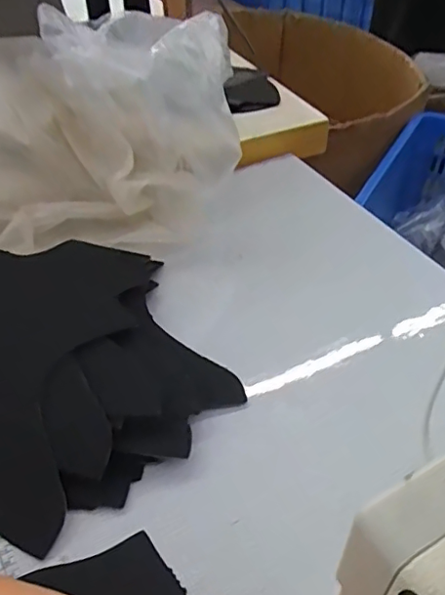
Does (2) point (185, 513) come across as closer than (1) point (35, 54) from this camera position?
Yes

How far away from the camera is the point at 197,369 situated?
0.486 metres

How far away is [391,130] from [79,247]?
917mm

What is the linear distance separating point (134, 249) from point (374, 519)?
1.568 feet

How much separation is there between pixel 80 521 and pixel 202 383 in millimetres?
150

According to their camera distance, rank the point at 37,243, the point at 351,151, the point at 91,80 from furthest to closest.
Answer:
the point at 351,151, the point at 37,243, the point at 91,80

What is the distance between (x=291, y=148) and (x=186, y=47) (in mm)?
234

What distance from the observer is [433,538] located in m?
0.147

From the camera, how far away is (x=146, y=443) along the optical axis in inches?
16.35

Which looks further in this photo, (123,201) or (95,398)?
(123,201)

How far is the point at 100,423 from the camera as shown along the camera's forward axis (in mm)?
411

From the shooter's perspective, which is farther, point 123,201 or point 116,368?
point 123,201

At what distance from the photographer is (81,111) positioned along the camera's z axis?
2.088ft

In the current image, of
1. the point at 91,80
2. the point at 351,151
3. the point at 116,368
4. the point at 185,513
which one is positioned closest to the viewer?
the point at 185,513

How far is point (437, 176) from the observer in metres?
1.294

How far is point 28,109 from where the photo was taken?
2.129 feet

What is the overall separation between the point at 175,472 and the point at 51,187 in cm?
36.4

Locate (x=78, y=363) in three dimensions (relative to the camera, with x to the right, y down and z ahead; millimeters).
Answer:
(-113, 54, 439)

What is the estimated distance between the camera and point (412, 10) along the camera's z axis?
1.611 m

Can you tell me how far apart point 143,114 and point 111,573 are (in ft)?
1.538

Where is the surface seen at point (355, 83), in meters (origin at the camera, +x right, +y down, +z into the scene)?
(0.409, -0.638, 1.783)

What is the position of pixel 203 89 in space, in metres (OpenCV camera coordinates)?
(-0.018, -0.202, 0.589)

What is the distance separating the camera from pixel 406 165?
49.22 inches
